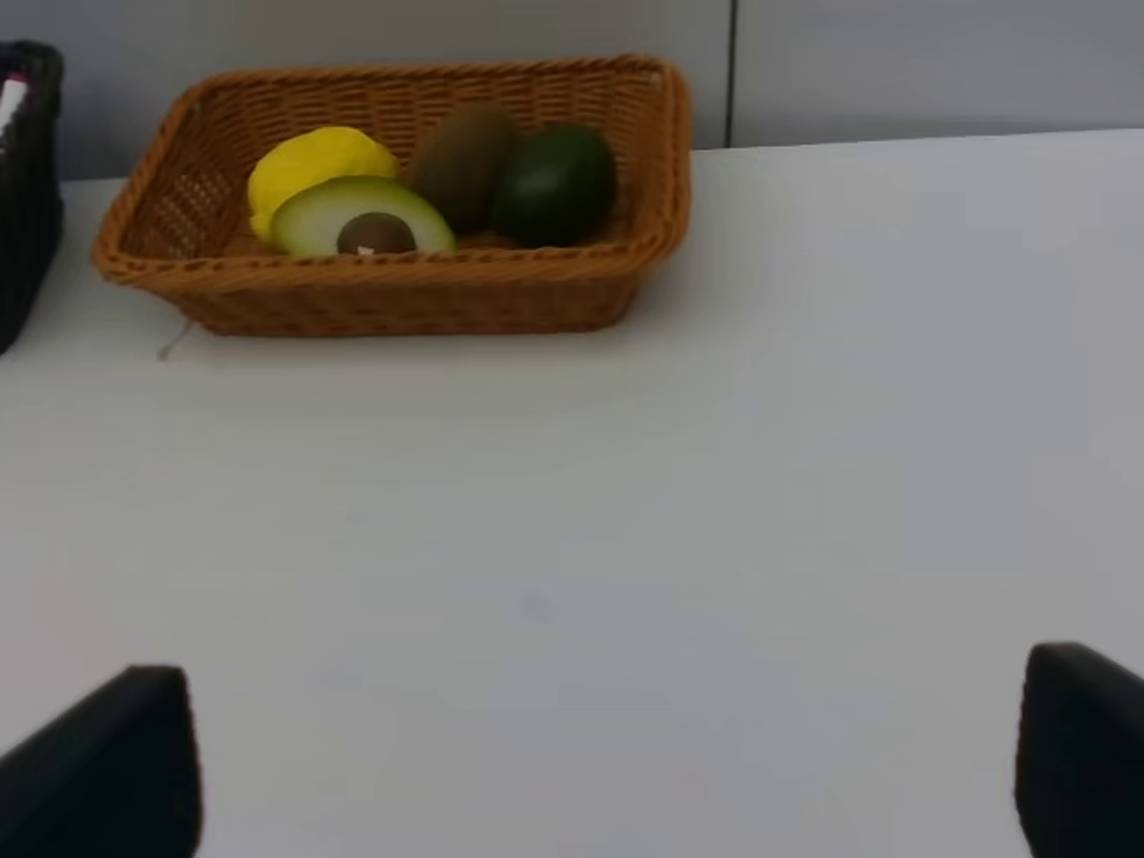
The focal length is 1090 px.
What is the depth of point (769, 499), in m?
0.478
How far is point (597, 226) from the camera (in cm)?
59.7
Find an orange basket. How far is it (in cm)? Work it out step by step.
Pixel: (394, 295)
Edge pixels: (106, 214), (690, 189)
Size in the image = √((690 − 106)² + (214 − 189)²) = 585 px
True size ≈ 28.8 cm
Depth = focal length × true size ÷ size in the image = 1090 × 28.8 ÷ 585 = 53.7 cm
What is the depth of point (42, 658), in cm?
45.1
